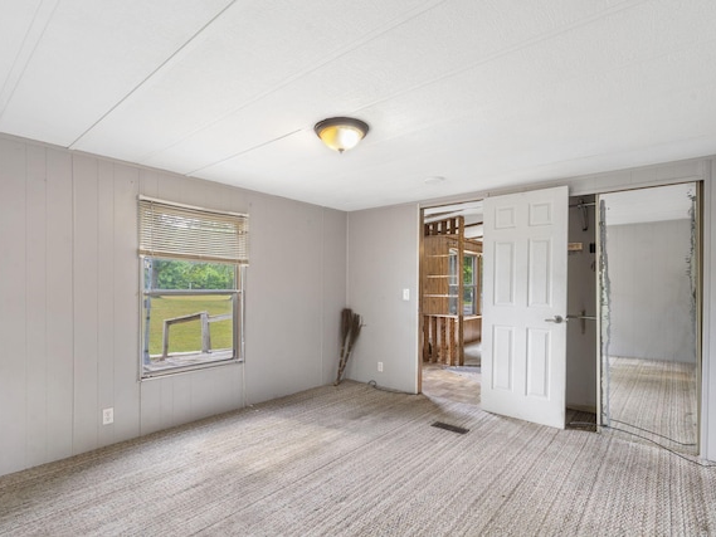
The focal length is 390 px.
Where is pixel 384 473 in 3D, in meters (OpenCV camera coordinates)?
(0.17, 1.39, 2.63)

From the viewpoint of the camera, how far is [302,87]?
75.4 inches

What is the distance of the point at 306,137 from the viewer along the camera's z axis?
258 cm

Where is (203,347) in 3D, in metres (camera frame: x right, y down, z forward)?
(-1.51, 0.77, 3.72)

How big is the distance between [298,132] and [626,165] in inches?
103

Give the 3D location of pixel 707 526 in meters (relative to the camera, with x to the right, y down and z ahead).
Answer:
(1.85, 1.37, 2.12)

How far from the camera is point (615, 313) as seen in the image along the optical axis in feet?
11.4

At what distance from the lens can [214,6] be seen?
1.36 metres

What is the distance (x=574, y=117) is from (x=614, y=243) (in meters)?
1.70

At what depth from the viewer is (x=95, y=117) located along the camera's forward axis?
7.41ft

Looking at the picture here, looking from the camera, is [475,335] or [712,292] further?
[475,335]

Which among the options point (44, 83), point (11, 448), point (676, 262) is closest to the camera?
point (44, 83)

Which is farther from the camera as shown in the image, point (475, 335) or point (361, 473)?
point (475, 335)

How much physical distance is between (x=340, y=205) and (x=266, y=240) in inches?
42.9

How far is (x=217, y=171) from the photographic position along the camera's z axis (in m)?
3.35

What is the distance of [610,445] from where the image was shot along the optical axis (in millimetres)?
3152

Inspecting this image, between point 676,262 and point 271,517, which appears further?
point 676,262

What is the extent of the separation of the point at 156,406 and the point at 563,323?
361cm

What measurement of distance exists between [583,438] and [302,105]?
3.38 meters

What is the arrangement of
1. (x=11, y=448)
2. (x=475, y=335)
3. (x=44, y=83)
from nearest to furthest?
(x=44, y=83) → (x=11, y=448) → (x=475, y=335)

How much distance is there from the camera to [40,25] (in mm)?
1452

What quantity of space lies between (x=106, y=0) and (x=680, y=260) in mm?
4012

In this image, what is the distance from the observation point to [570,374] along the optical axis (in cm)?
410
